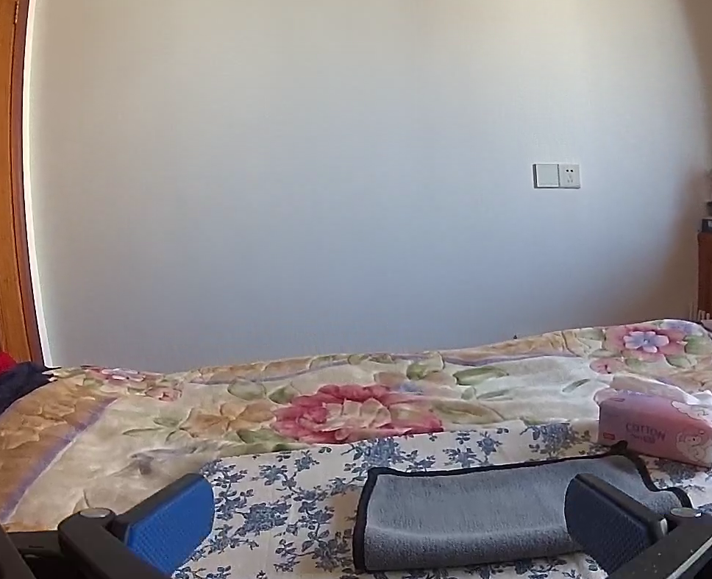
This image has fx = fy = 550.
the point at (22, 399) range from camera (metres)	0.80
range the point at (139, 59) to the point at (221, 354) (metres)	1.14
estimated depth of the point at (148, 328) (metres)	1.92
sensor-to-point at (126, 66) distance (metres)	1.79
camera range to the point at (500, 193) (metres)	1.84
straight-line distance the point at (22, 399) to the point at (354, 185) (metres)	1.30
